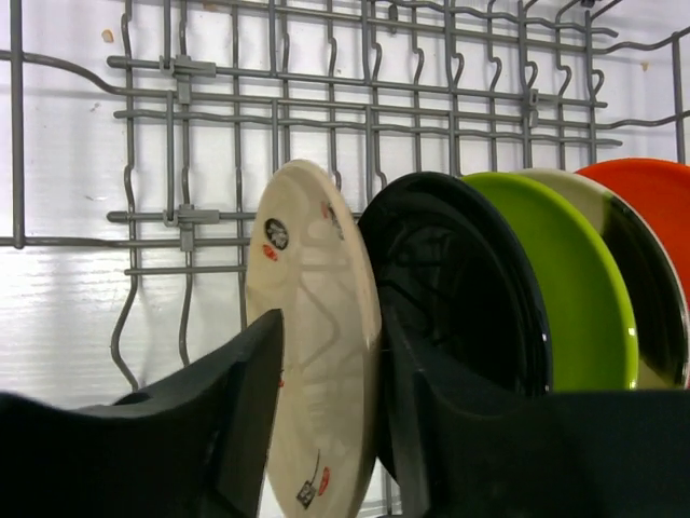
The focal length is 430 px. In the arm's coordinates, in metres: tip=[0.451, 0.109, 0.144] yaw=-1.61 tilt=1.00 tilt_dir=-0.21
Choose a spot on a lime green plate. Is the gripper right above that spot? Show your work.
Lime green plate: at (577, 302)
Where the gripper would land: (332, 316)
Gap right in the picture: about 0.091 m
Gap up in the picture: about 0.004 m
Picture right, in the arm's axes = (cos(yaw), sin(yaw)) = (cos(-1.61), sin(-1.61)) = (-0.039, -0.999)
Picture up, in the arm's axes = (-sin(yaw), cos(yaw)) = (0.999, -0.039)
Move = gap right * picture right + gap up * picture up = 0.091 * (-0.039, -0.999) + 0.004 * (0.999, -0.039) = (0.000, -0.091) m
New position = tip + move = (0.451, 0.109) + (0.000, -0.091) = (0.451, 0.018) m
Length of the move = sqrt(0.000^2 + (-0.091)^2) = 0.091 m
Lined up (within 0.02 m)? 0.091 >= 0.02, so no
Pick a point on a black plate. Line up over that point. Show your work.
Black plate: at (464, 313)
Where the gripper would land: (332, 316)
Gap right in the picture: about 0.054 m
Gap up in the picture: about 0.000 m
Picture right, in the arm's axes = (cos(yaw), sin(yaw)) = (cos(-1.61), sin(-1.61)) = (-0.039, -0.999)
Picture up, in the arm's axes = (-sin(yaw), cos(yaw)) = (0.999, -0.039)
Move = gap right * picture right + gap up * picture up = 0.054 * (-0.039, -0.999) + 0.000 * (0.999, -0.039) = (-0.002, -0.054) m
New position = tip + move = (0.451, 0.109) + (-0.002, -0.054) = (0.449, 0.055) m
Length of the move = sqrt((-0.002)^2 + (-0.054)^2) = 0.054 m
Lined up already (within 0.02 m)? 0.054 >= 0.02, so no
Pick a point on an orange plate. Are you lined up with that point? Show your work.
Orange plate: at (647, 194)
Where the gripper would land: (332, 316)
Gap right in the picture: about 0.171 m
Gap up in the picture: about 0.058 m
Picture right, in the arm's axes = (cos(yaw), sin(yaw)) = (cos(-1.61), sin(-1.61)) = (-0.039, -0.999)
Picture up, in the arm's axes = (-sin(yaw), cos(yaw)) = (0.999, -0.039)
Move = gap right * picture right + gap up * picture up = 0.171 * (-0.039, -0.999) + 0.058 * (0.999, -0.039) = (0.051, -0.173) m
New position = tip + move = (0.451, 0.109) + (0.051, -0.173) = (0.502, -0.064) m
Length of the move = sqrt(0.051^2 + (-0.173)^2) = 0.180 m
Lined up (within 0.02 m)? 0.180 >= 0.02, so no
